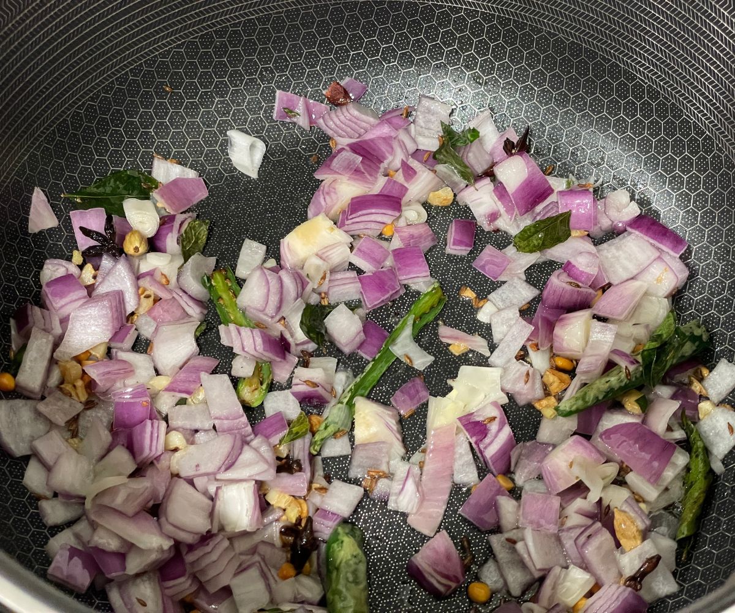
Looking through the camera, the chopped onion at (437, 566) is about 12 inches away.
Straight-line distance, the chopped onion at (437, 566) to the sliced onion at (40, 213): 7 inches.
